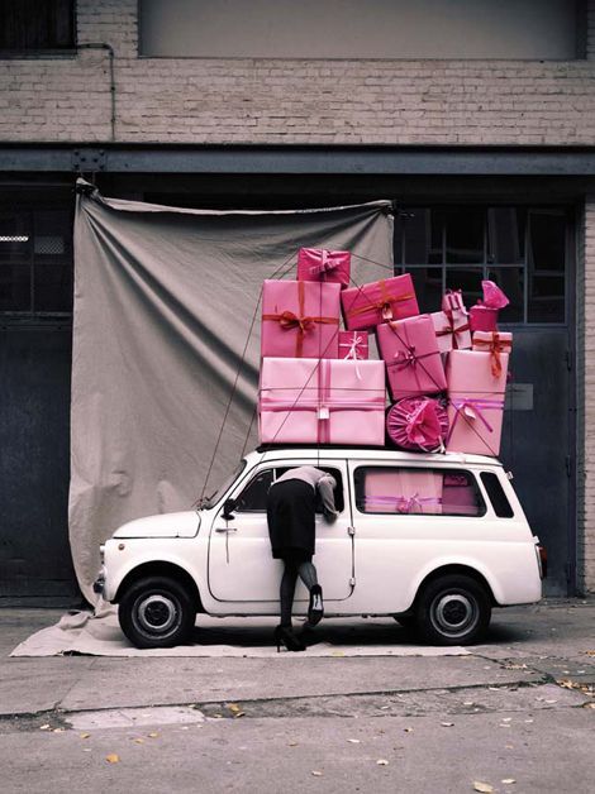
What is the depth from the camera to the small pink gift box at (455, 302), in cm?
1204.7
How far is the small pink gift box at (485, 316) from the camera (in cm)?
1210.9
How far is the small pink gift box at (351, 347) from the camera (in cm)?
1187.5
